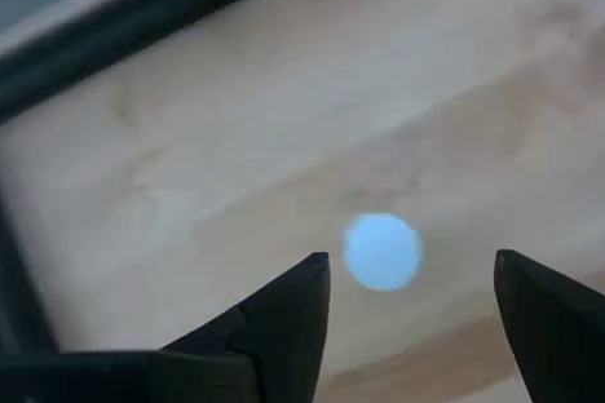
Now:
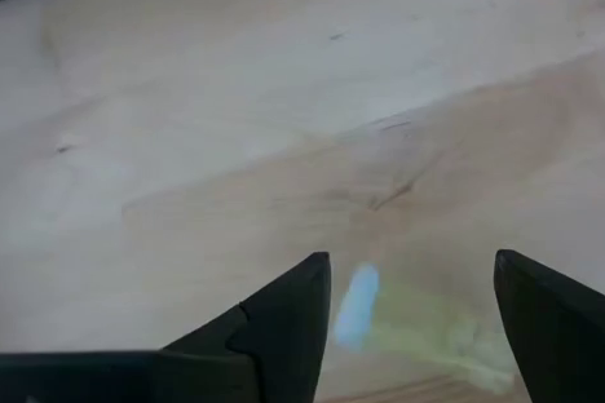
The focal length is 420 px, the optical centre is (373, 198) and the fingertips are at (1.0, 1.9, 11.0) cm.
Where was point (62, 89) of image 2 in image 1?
[136, 141]
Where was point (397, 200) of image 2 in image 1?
[398, 195]
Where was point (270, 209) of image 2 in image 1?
[304, 213]
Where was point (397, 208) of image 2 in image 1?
[398, 202]
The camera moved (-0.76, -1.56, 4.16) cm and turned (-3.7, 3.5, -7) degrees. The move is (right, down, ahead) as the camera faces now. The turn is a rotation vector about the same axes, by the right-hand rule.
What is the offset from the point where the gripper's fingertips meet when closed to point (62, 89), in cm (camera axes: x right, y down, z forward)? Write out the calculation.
Same point in image 1: (136, 141)
Lens distortion: small
With the camera's turn undone = (136, 141) rotated by (3.7, -3.5, 7) degrees = (108, 79)
Disparity in x = 108 - 62 = 46 px
Pixels from centre = 108 - 373 = -265 px
Depth = (focal length * move right - pixels from centre * move ahead) / disparity = (420 * (-0.76) - (-265) * 4.16) / 46 = (-319.2 - (-1102.4)) / 46 = 783.2 / 46 = 17.0 cm
Right of the camera: about -12.8 cm
Down from the camera: about -4.4 cm
From the fingertips = (right, down, depth) - fingertips = (-12.8, -4.4, 17.0) - (1.0, 1.9, 11.0) = (-13.8, -6.3, 6.0) cm
Between the fingers? no
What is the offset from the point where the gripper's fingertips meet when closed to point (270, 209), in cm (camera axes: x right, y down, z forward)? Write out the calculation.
Same point in image 1: (304, 213)
Lens distortion: small
With the camera's turn undone = (304, 213) rotated by (3.7, -3.5, 7) degrees = (278, 176)
Disparity in y = 176 - 209 = -33 px
Pixels from centre = 176 - 198 = -22 px
Depth = (focal length * move down - pixels from centre * move ahead) / disparity = (420 * (-1.56) - (-22) * 4.16) / (-33) = (-655.2 - (-91.52)) / (-33) = -563.68 / (-33) = 17.1 cm
Right of the camera = (x - centre x) * depth / focal length = (270 - 373) * 17.1 / 420 = -4.2 cm
Down from the camera = (y - centre y) * depth / focal length = (209 - 198) * 17.1 / 420 = 0.4 cm
From the fingertips = (right, down, depth) - fingertips = (-4.2, 0.4, 17.1) - (1.0, 1.9, 11.0) = (-5.2, -1.5, 6.1) cm
Between the fingers? no
